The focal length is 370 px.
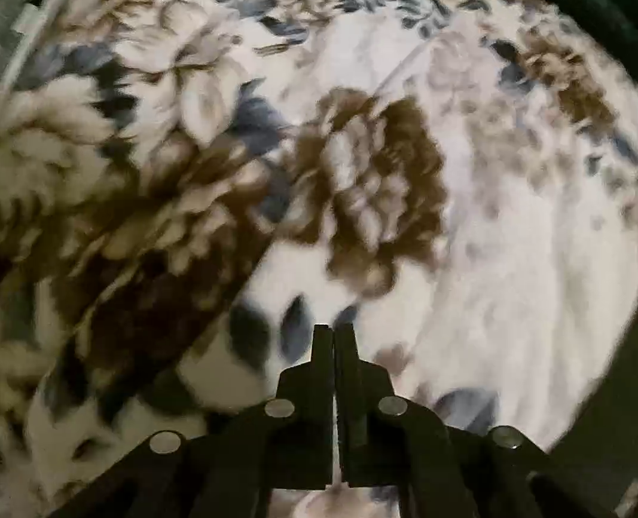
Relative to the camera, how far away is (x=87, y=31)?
0.776 ft

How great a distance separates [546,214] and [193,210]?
0.753 feet

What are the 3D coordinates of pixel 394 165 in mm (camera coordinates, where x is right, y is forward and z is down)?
(46, 215, -57)

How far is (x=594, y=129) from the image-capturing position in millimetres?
257

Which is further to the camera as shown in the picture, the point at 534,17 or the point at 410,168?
the point at 534,17

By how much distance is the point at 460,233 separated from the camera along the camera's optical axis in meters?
0.205

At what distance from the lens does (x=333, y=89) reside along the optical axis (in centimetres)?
23.0

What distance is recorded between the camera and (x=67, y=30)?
23.7 centimetres

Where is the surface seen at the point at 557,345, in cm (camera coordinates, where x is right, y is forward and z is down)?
(14.7, 18.7, 5.6)

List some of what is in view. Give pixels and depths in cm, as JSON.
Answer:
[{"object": "bare bedspread", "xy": [265, 132], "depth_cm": 21.3}]

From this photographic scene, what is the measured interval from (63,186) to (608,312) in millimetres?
379

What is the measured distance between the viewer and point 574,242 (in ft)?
0.698

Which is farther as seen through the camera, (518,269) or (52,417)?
(518,269)

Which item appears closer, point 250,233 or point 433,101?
point 250,233

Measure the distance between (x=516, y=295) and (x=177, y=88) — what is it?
0.260m

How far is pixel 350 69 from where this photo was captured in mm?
238

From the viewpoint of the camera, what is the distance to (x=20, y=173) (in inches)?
7.40

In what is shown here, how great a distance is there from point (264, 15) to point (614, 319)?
36.4cm
